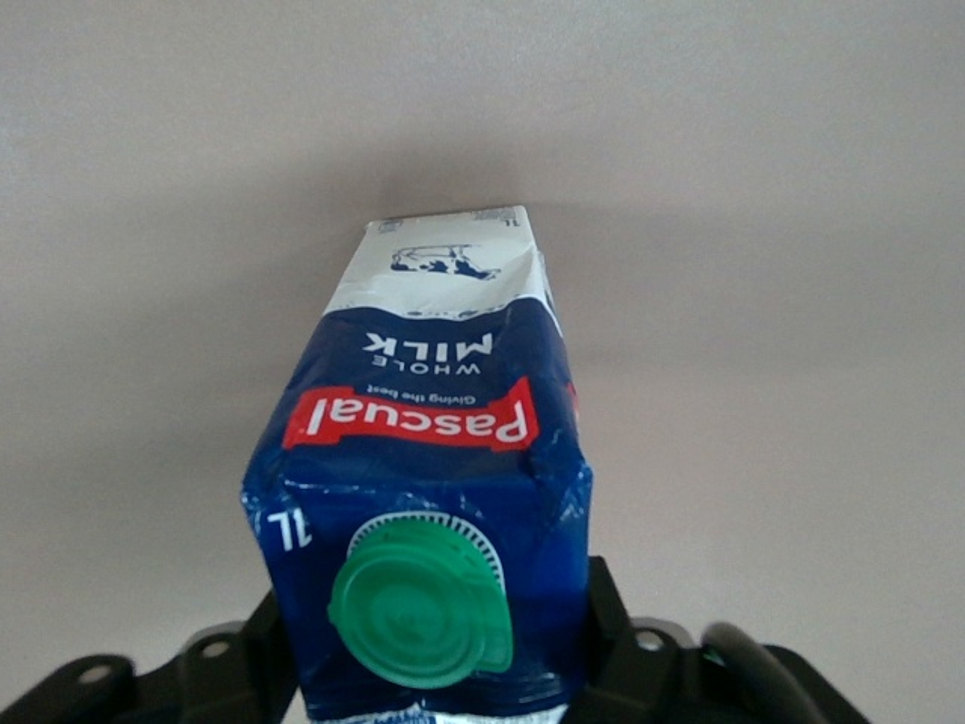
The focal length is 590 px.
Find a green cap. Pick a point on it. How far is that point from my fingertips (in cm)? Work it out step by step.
Where the fingertips would meet: at (447, 576), depth ≈ 16.4 cm
Green cap: at (419, 599), depth ≈ 10.5 cm
Ahead = object depth - fingertip depth = 10.5 - 16.4 = -5.9 cm
Right of the fingertips ≈ -0.1 cm
Down from the fingertips ≈ -1.7 cm
Straight-line distance = √(ahead² + right² + down²) = √((-5.9)² + (-0.1)² + (-1.7)²) = 6.1 cm
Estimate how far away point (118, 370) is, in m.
0.31
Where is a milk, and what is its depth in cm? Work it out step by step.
Position in the image: (430, 438)
Edges: (249, 465), (585, 465)
Size in pixels = 585 - 249 = 336 px
Real size ≈ 6.3 cm
Distance = focal length × real size / size in pixels = 590 × 6.3 / 336 = 11.1 cm
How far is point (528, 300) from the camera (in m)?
0.18
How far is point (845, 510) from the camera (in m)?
0.36
